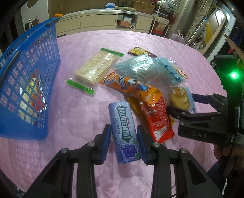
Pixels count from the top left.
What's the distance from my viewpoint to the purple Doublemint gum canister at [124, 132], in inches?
Its depth is about 3.5in.
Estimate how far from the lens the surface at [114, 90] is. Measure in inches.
It's 6.5in away.
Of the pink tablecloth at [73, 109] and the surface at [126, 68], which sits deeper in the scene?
Farther: the surface at [126, 68]
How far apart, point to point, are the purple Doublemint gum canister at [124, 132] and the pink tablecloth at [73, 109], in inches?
About 3.8in.
